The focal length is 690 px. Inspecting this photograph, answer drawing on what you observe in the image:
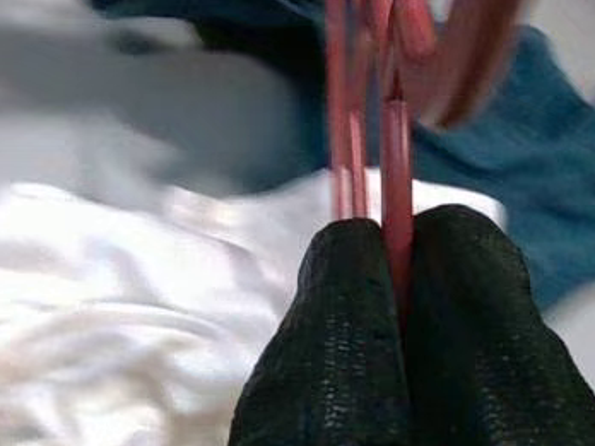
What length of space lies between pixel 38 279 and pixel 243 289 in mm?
62

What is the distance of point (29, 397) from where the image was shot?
0.617ft

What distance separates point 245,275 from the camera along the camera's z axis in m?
0.227

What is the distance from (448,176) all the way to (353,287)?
317mm

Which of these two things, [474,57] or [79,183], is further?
[79,183]

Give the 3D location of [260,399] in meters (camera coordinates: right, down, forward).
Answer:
(-0.003, 0.016, 0.065)

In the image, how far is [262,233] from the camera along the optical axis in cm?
26.6

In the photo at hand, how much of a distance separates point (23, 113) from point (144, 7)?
71mm

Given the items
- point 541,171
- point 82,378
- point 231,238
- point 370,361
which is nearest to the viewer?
point 370,361

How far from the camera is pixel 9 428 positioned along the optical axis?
7.27 inches

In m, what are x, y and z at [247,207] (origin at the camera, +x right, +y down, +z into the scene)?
(-0.019, -0.006, 0.272)

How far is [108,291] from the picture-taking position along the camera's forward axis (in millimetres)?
210

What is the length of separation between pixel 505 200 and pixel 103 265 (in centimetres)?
23.7

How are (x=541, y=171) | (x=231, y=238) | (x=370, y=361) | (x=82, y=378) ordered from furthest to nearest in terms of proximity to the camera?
(x=541, y=171) → (x=231, y=238) → (x=82, y=378) → (x=370, y=361)

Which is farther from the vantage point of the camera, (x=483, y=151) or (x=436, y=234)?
(x=483, y=151)

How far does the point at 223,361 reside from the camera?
19.4 cm

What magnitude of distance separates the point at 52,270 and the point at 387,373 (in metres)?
0.174

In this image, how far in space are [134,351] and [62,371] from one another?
19 mm

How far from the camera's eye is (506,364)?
6.2 cm

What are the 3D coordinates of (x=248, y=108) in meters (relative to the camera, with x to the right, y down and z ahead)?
(-0.025, -0.059, 0.356)

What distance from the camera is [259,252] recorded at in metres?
0.259

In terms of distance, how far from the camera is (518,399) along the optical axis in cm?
6.0

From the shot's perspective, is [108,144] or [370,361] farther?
[108,144]
